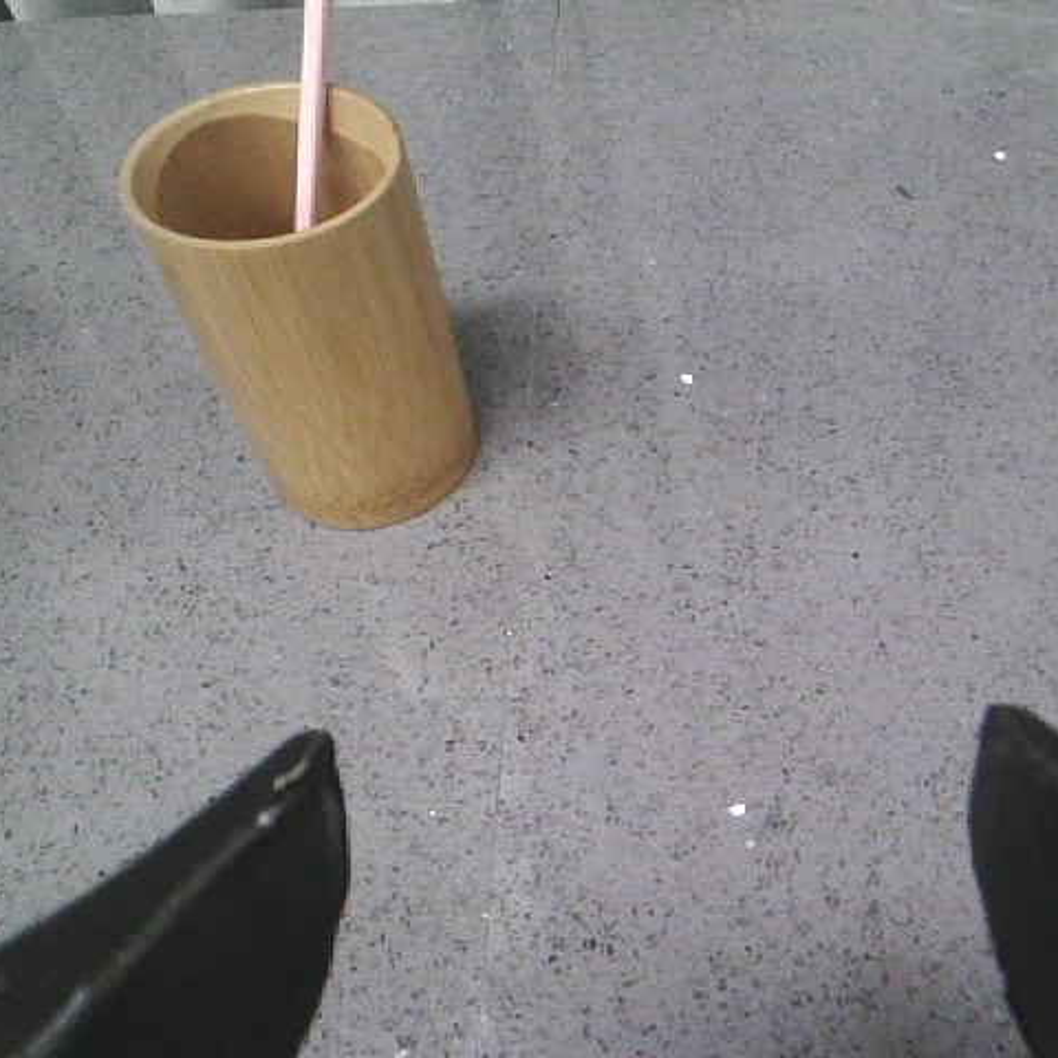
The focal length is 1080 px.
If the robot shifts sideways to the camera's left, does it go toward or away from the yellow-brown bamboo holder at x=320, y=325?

Toward

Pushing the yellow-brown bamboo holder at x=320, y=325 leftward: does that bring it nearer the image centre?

No

